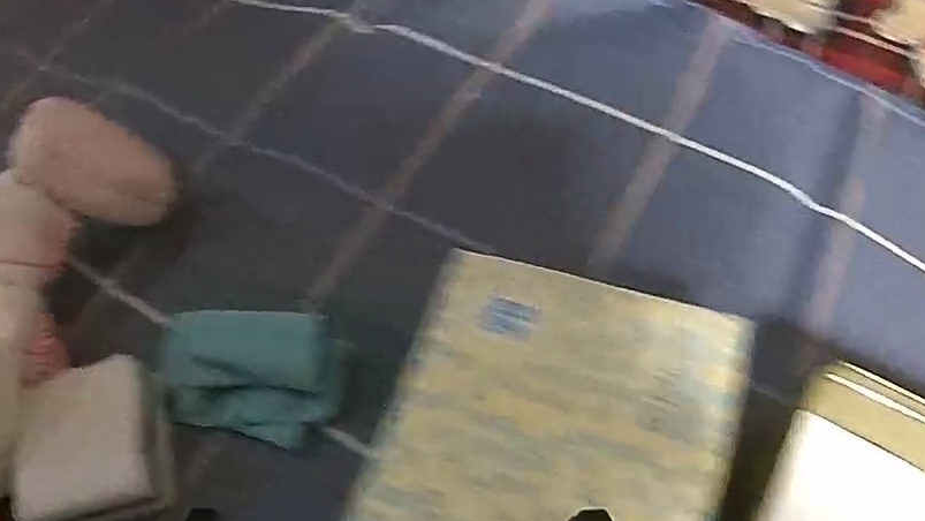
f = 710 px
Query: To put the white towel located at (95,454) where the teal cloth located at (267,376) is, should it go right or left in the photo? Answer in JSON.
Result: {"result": "right"}
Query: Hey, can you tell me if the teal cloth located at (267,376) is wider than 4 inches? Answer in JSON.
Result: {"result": false}
